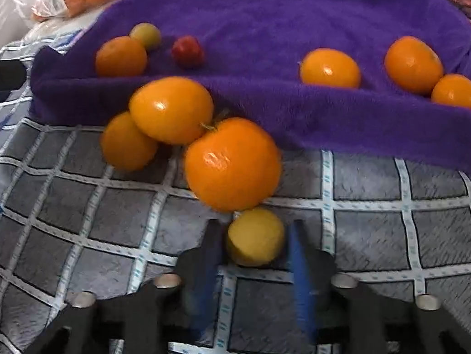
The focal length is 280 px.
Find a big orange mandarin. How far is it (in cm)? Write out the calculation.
Position in the image: (233, 161)
Edges: (197, 197), (270, 137)
Size in the image = sqrt((270 - 197)**2 + (197 - 137)**2) = 94 px
Physical size ~ 4.0 cm
Distance = focal length * physical size / size in the image = 280 * 4.0 / 94 = 11.9 cm
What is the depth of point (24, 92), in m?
0.217
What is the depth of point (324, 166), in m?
0.145
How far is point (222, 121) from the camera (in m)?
0.122
